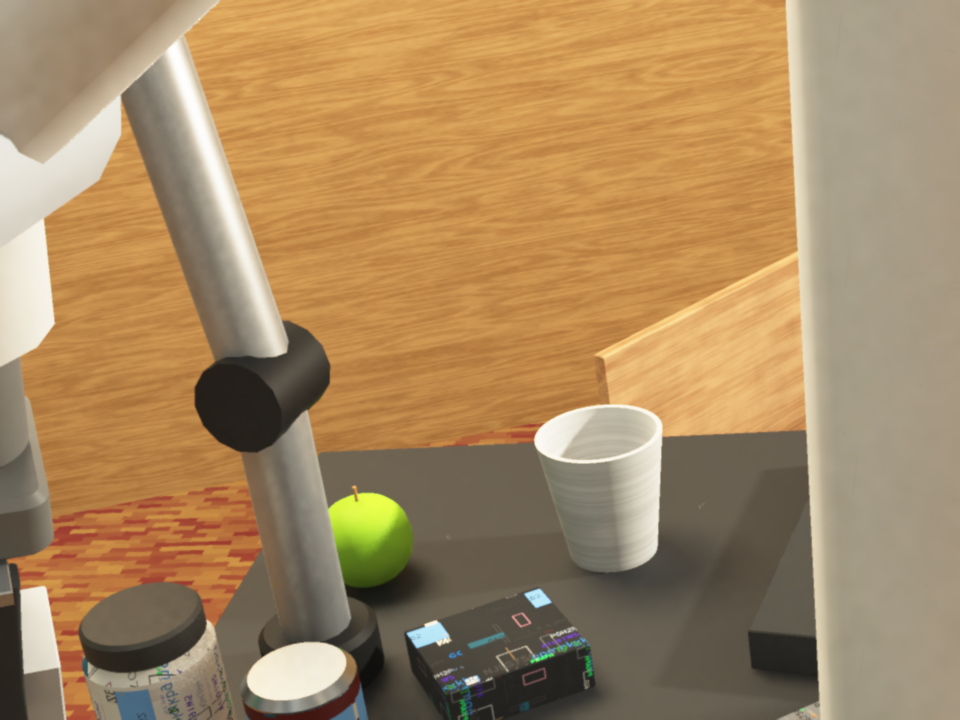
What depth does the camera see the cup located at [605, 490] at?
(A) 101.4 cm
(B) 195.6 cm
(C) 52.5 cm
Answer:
A
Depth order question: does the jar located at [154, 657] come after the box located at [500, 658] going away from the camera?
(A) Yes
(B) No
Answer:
B
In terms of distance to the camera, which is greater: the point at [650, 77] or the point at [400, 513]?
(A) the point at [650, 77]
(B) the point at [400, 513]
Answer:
A
